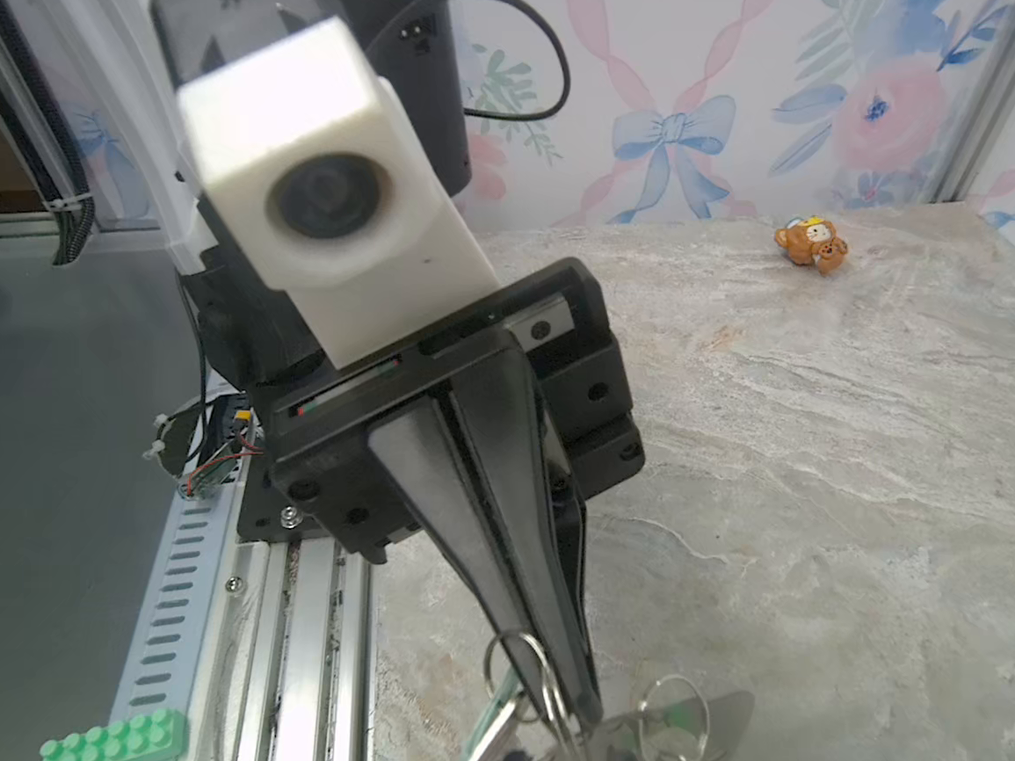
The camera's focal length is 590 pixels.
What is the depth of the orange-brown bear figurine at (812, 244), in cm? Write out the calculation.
Real span ≈ 6.4 cm
Edge pixels: (795, 219), (832, 272)
Span in pixels = √((832 - 795)² + (272 - 219)²) = 65 px
Depth = focal length · real span / span in pixels = 590 · 6.4 / 65 = 58.1 cm
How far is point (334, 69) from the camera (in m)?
0.095
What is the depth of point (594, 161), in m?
0.687
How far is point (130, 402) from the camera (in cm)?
47.2
